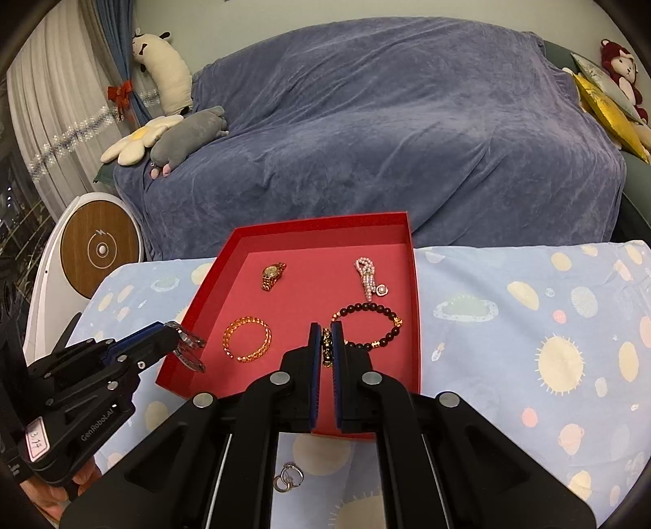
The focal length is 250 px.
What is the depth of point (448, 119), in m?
0.64
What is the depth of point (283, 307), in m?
0.29
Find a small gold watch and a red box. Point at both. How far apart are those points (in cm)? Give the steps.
Small gold watch: at (272, 272), depth ≈ 31.0 cm
Red box: at (320, 281), depth ≈ 30.3 cm
Difference in the image plane ≈ 6.1 cm
Depth difference = 31.0 − 30.3 = 0.7 cm
Total distance = √(difference in the image plane² + depth difference²) = √(6.1² + 0.7²) = 6.1 cm
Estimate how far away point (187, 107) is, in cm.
124.1
